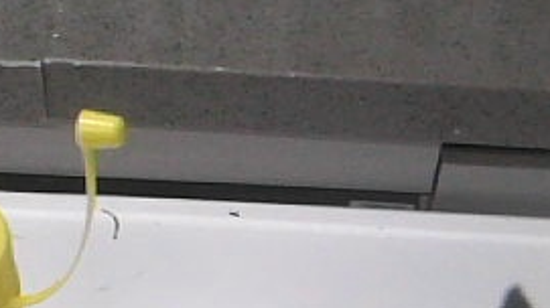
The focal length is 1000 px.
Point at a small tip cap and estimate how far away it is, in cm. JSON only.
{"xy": [98, 132], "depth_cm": 26.6}
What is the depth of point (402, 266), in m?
0.547
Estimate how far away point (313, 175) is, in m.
0.583
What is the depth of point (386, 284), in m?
0.534
